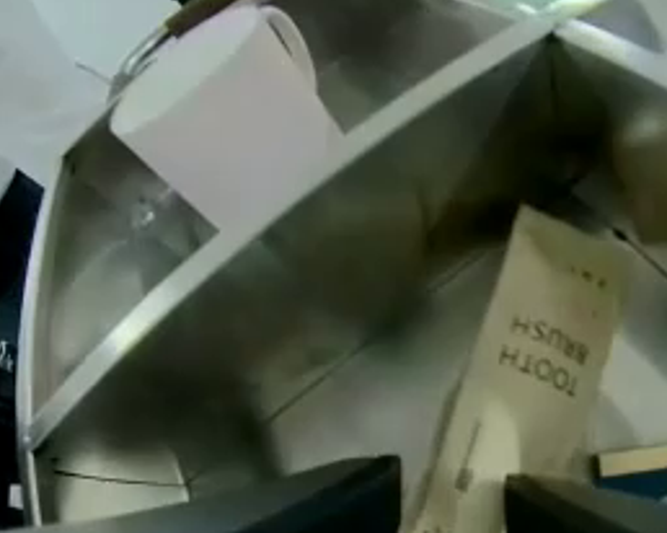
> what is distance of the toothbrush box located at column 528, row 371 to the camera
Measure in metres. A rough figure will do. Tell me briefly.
The toothbrush box located at column 528, row 371 lies at roughly 0.10 m from the camera.
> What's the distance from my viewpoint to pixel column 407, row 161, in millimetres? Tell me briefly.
From where the picture was taken, pixel column 407, row 161 is about 107 mm away.
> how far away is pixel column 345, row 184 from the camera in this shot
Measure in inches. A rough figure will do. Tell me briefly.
Along the camera's viewing axis, pixel column 345, row 184 is 4 in out.
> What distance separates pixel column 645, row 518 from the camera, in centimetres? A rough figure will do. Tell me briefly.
From where the picture was taken, pixel column 645, row 518 is about 5 cm away.
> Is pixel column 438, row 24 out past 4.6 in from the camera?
Yes.
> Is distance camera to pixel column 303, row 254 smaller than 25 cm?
Yes.
